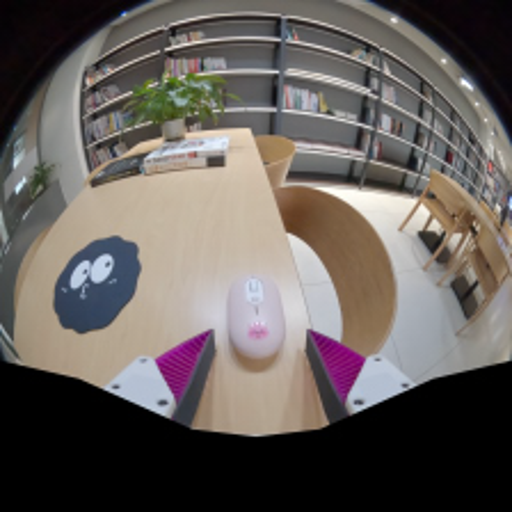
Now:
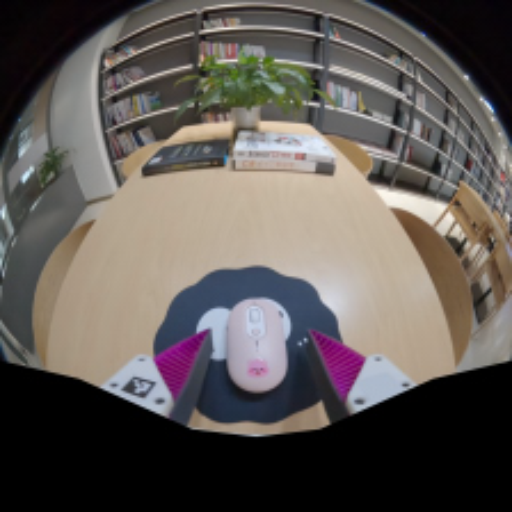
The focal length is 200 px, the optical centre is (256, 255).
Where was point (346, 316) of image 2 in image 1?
[153, 266]
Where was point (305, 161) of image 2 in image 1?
[196, 158]
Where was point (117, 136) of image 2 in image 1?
[96, 151]
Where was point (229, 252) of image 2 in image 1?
[108, 229]
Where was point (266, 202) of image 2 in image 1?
[149, 194]
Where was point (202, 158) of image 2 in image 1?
[125, 169]
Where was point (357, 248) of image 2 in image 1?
[198, 217]
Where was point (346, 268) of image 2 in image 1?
[175, 233]
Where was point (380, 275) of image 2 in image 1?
[208, 237]
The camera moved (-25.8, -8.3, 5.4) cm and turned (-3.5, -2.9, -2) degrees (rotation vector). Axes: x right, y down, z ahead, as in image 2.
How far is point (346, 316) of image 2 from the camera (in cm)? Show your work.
In image 1: (153, 266)
Lens distortion: too large to triangulate
Estimated depth ≈ 23.0 cm
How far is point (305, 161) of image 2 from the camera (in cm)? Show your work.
In image 1: (196, 158)
Lens distortion: too large to triangulate
Estimated depth ≈ 45.5 cm
